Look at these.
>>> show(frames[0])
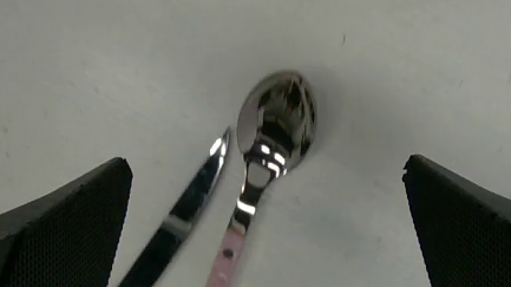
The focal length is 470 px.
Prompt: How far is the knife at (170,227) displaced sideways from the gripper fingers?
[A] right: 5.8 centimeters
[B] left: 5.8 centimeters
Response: B

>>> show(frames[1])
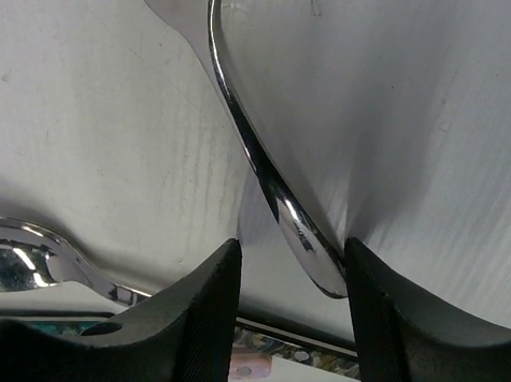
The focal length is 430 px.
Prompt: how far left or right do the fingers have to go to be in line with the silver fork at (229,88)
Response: Left: 1.9 centimeters.

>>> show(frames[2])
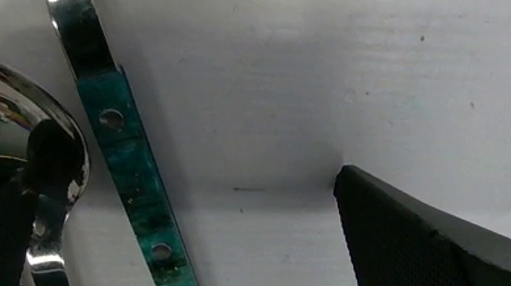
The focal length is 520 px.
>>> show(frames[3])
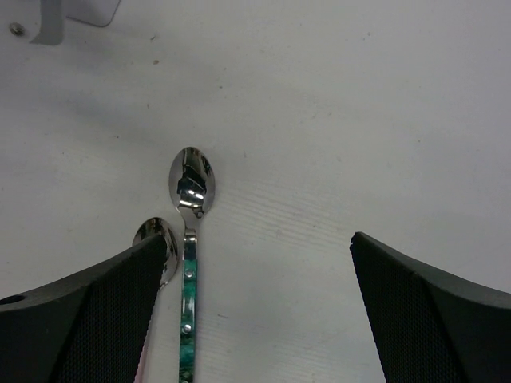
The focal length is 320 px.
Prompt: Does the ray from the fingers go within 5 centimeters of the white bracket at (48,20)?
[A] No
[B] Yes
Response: A

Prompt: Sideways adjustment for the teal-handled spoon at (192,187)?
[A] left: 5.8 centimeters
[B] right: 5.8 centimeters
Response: A

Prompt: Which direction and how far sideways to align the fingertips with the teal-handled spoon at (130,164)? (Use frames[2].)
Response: Left: 1.5 centimeters.

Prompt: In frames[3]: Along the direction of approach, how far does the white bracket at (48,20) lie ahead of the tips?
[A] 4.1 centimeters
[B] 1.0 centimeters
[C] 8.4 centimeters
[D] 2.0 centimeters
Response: C

